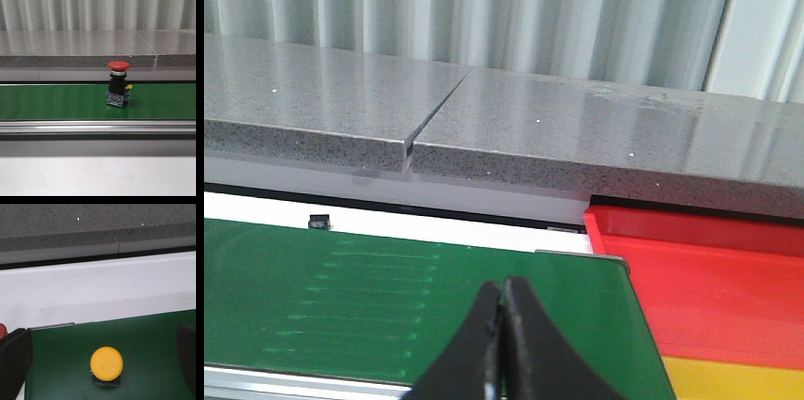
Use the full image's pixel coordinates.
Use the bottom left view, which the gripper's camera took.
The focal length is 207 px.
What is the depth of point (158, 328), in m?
0.337
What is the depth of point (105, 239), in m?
0.447
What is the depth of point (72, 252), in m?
0.483
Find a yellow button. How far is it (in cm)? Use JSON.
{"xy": [107, 363], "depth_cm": 24.9}
